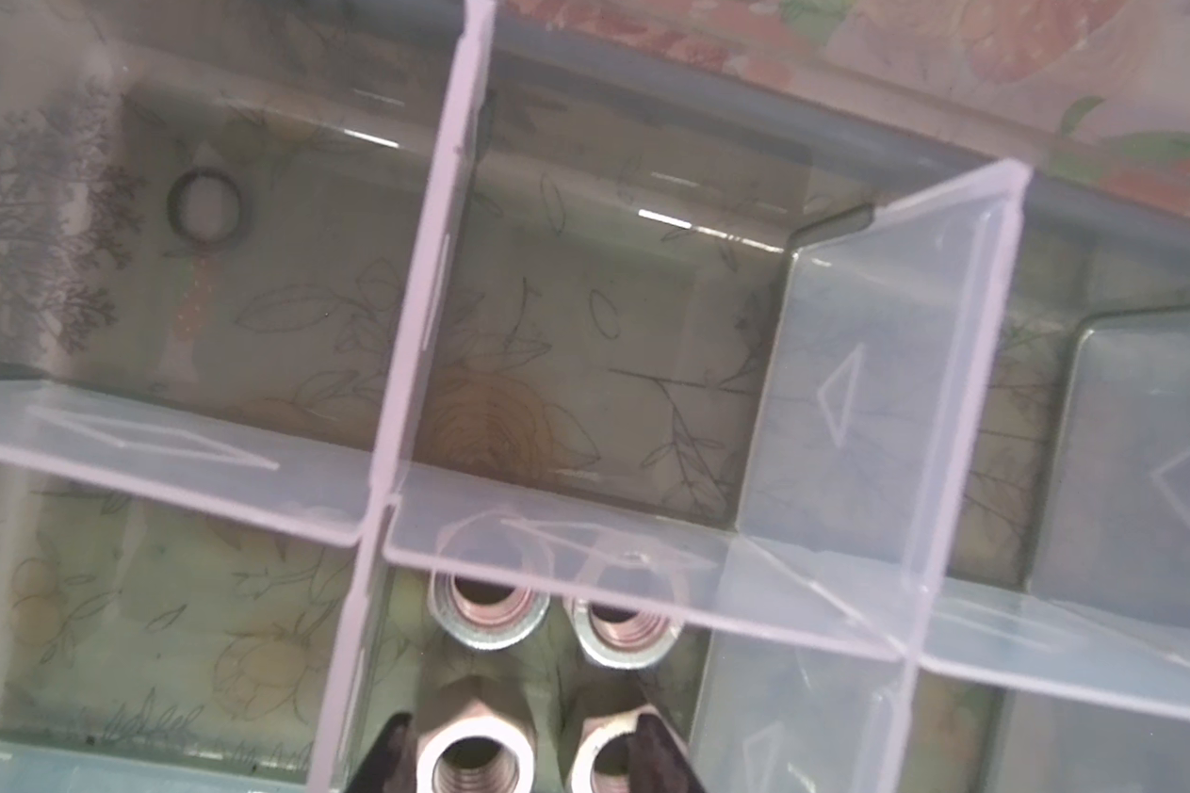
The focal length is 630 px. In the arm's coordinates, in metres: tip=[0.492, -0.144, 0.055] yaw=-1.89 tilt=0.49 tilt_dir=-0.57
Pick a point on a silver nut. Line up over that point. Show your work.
Silver nut: pixel (480, 611)
Going straight down, the gripper lands at: (497, 643)
Gap right in the picture ≈ -0.004 m
Gap up in the picture ≈ 0.010 m
Picture right, in the arm's axes = (cos(yaw), sin(yaw)) = (cos(-1.89), sin(-1.89)) = (-0.314, -0.949)
Picture up, in the arm's axes = (-sin(yaw), cos(yaw)) = (0.949, -0.314)
Move = gap right × picture right + gap up × picture up = -0.004 × (-0.314, -0.949) + 0.010 × (0.949, -0.314) = (0.011, 0.001) m
New position = tip + move = (0.492, -0.144) + (0.011, 0.001) = (0.503, -0.143) m
Length of the move = √(0.011² + 0.001²) = 0.011 m
Lined up to begin with (within 0.02 m)? 0.011 < 0.02, so yes
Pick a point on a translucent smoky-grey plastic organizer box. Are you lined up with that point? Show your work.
Translucent smoky-grey plastic organizer box: pixel (304, 285)
Going straight down, the gripper lands at: (497, 643)
Gap right in the picture ≈ -0.039 m
Gap up in the picture ≈ 0.070 m
Picture right, in the arm's axes = (cos(yaw), sin(yaw)) = (cos(-1.89), sin(-1.89)) = (-0.314, -0.949)
Picture up, in the arm's axes = (-sin(yaw), cos(yaw)) = (0.949, -0.314)
Move = gap right × picture right + gap up × picture up = -0.039 × (-0.314, -0.949) + 0.070 × (0.949, -0.314) = (0.079, 0.015) m
New position = tip + move = (0.492, -0.144) + (0.079, 0.015) = (0.571, -0.129) m
Length of the move = √(0.079² + 0.015²) = 0.080 m
Lined up (within 0.02 m)? 0.080 ≥ 0.02, so no
